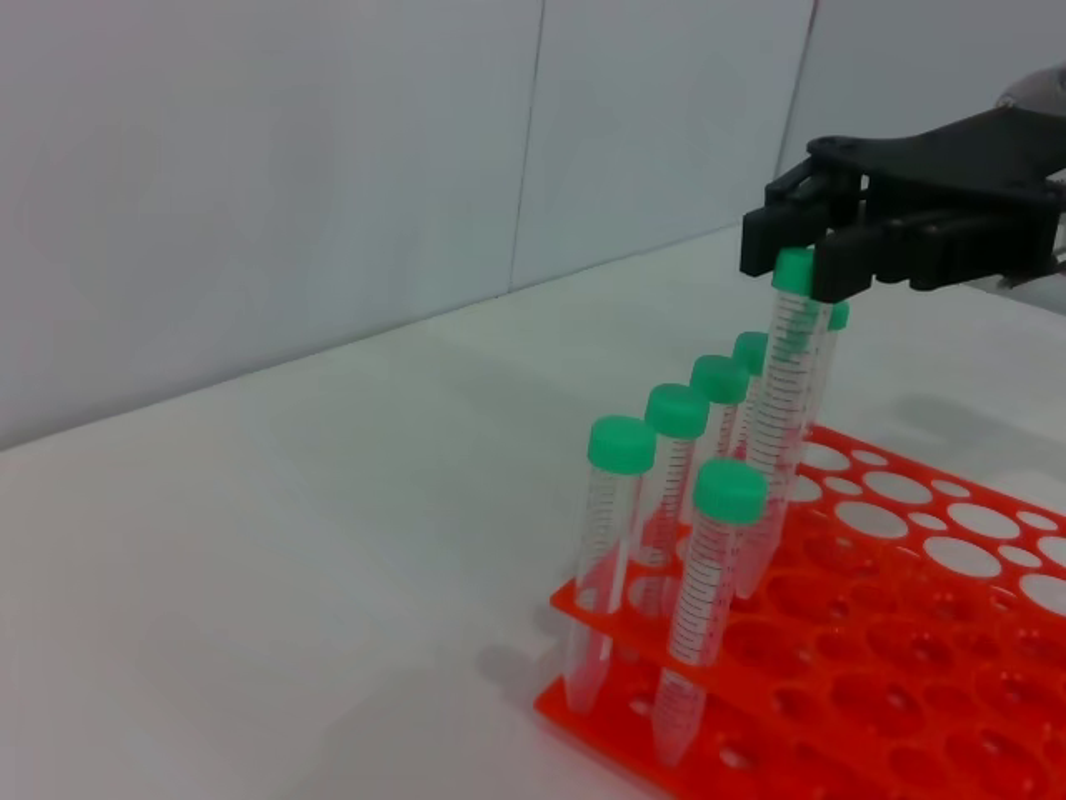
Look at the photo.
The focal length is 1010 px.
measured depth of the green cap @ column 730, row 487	29 cm
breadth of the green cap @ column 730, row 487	2 cm
